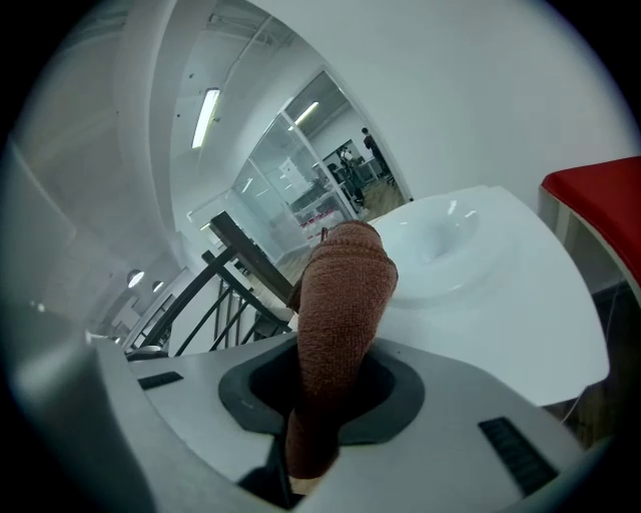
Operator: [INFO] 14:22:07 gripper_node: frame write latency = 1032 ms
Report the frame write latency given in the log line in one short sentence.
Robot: The frame write latency is 1032 ms.
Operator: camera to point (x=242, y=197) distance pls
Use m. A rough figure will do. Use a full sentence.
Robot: From where the picture was taken, point (x=242, y=197) is about 3.4 m away.
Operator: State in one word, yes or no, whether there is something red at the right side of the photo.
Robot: Yes
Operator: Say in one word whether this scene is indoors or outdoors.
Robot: Indoors
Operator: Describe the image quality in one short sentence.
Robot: The view has strong fisheye distortion with dark, rounded corners.
